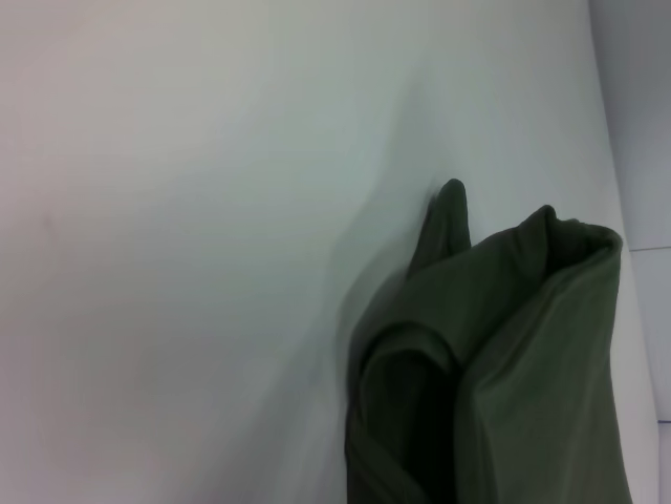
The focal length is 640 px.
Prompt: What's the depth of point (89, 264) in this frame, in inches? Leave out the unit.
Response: 4.7

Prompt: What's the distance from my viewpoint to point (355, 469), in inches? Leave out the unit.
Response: 7.7

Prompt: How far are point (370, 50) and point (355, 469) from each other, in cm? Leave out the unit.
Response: 14.7

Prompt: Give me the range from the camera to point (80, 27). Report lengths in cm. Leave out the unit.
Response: 12.3

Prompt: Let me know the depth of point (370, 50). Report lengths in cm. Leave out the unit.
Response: 23.8

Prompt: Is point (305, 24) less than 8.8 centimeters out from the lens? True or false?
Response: false

